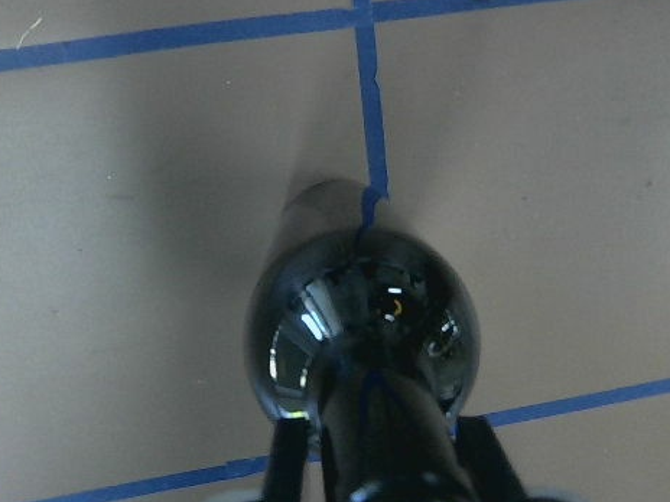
far object point (303, 365) vs point (123, 442): Point (123, 442).
farther from lens, point (396, 56) or point (656, 318): Point (656, 318).
point (83, 331) camera distance: 34.9 centimetres.
lens-to-point (488, 250) distance: 36.8 centimetres.
